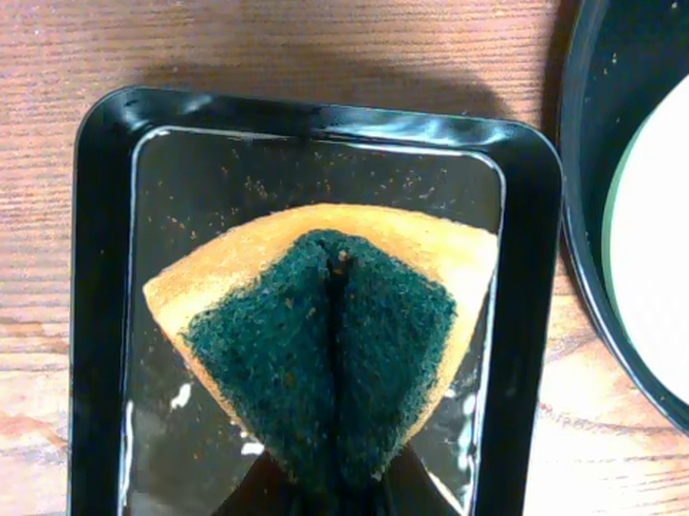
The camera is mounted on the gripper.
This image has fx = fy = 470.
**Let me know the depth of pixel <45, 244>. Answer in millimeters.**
206 mm

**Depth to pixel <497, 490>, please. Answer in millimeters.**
223 mm

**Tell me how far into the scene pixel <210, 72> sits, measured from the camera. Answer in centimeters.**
20.7 cm

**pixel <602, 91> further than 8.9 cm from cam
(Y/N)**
Y

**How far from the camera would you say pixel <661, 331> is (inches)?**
9.0 in

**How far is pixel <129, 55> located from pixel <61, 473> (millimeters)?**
196 mm

